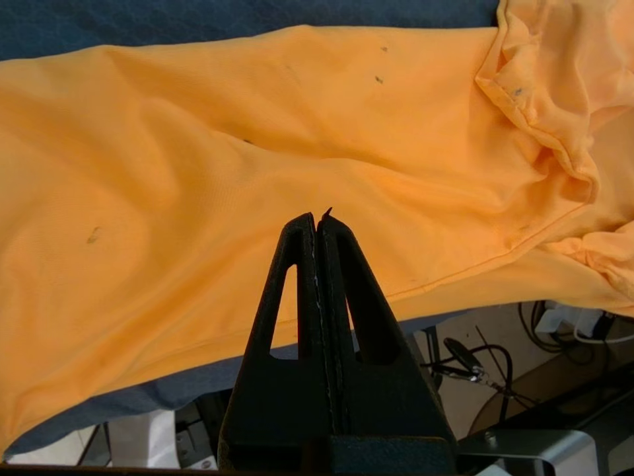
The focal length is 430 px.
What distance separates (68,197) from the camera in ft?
0.488

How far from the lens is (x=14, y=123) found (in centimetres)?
13.9

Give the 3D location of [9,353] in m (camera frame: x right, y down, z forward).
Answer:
(-0.110, 0.041, 0.144)

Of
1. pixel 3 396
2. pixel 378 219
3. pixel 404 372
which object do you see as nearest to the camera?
pixel 404 372

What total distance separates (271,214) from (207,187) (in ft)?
0.100

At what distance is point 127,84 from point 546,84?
0.705 ft

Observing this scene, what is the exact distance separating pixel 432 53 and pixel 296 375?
193 mm

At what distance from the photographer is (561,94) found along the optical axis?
0.243 m

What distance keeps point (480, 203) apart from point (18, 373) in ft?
0.766

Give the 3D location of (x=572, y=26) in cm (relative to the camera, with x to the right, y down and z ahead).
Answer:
(13.3, -11.1, 23.9)

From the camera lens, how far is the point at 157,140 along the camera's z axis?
16.0cm

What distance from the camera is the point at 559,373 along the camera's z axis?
121.8 centimetres

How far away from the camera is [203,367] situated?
0.745 ft

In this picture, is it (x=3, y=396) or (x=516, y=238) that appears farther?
(x=516, y=238)

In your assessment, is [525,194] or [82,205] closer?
[82,205]

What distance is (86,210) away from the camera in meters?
0.152

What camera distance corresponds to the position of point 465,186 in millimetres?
244

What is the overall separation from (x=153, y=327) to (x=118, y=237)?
42 mm

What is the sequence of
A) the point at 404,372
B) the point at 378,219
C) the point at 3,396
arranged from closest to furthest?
1. the point at 404,372
2. the point at 3,396
3. the point at 378,219

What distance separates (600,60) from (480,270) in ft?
0.418

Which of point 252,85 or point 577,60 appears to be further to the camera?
point 577,60

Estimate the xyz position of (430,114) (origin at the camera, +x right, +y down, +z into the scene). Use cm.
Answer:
(5.7, -6.3, 22.8)

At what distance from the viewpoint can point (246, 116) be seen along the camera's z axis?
0.575 feet
